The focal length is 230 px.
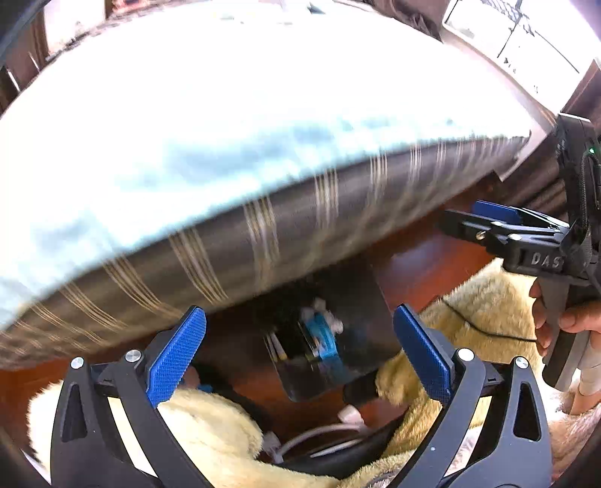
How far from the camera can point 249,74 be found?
0.307ft

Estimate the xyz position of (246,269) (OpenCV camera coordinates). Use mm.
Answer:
(-33, 17, 140)

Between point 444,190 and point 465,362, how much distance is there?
0.726 feet

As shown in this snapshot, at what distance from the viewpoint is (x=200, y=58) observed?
9.6 centimetres

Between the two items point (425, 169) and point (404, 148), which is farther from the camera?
point (425, 169)

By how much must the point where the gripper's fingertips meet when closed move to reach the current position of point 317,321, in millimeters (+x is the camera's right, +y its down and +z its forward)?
(37, 133, 342)

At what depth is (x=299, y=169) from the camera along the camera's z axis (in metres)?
0.11

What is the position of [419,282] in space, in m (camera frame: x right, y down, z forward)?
(0.358, 0.121, 0.631)

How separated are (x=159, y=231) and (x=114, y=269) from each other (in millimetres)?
33

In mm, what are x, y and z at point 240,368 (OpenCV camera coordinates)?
(-128, 272, 432)

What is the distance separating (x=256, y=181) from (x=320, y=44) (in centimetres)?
13.0

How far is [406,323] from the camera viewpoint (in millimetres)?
91

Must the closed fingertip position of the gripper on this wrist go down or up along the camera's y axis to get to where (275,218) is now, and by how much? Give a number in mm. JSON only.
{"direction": "up", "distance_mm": 47}

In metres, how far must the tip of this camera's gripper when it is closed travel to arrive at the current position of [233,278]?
0.05

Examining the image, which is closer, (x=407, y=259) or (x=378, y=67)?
(x=378, y=67)

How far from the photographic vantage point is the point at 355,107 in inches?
4.32

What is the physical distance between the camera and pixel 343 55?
12.2cm

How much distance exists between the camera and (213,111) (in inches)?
3.33

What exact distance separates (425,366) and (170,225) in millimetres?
118

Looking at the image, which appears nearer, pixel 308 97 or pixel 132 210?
pixel 132 210

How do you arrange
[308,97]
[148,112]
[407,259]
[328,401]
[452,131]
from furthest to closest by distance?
[407,259] > [328,401] > [452,131] > [308,97] > [148,112]

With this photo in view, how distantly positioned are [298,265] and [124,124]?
15.3 cm

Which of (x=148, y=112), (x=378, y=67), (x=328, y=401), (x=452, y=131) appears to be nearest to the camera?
(x=148, y=112)

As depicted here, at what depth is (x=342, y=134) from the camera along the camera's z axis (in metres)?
0.11

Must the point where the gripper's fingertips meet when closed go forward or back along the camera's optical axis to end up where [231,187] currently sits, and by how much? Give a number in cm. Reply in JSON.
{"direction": "back", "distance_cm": 3.4}

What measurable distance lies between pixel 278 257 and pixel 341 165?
6.8 centimetres

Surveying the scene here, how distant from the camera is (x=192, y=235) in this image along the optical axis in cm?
9.8
